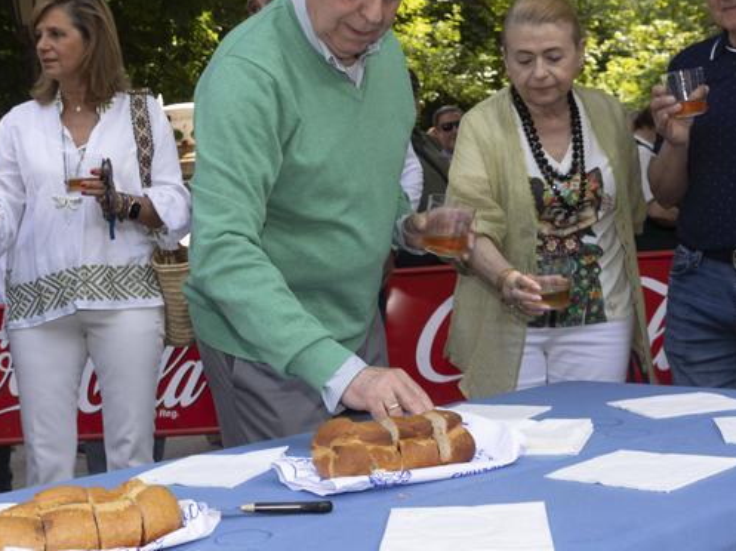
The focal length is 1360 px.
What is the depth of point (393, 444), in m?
2.600
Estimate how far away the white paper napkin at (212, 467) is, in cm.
272.5
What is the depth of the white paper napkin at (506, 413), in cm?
323.4
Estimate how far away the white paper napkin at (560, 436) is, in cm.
288.9
